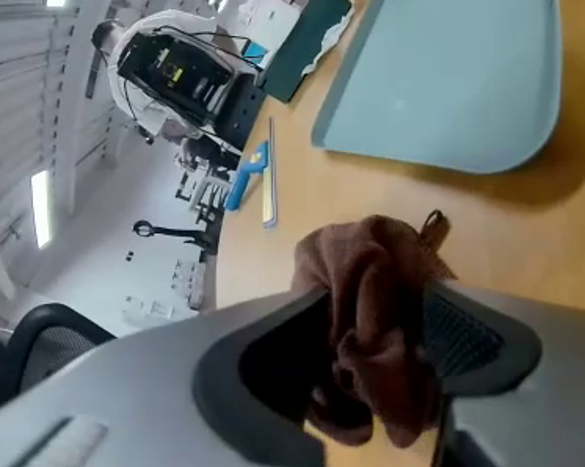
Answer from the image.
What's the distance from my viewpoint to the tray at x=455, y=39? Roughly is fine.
Roughly 12 centimetres from the viewpoint.
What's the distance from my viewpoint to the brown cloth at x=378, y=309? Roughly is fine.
Roughly 11 centimetres from the viewpoint.
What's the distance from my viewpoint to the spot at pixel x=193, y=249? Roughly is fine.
Roughly 385 centimetres from the viewpoint.
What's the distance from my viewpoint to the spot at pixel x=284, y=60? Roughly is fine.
Roughly 36 centimetres from the viewpoint.
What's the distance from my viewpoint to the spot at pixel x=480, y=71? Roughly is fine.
Roughly 10 centimetres from the viewpoint.
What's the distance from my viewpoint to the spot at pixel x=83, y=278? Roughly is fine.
Roughly 283 centimetres from the viewpoint.
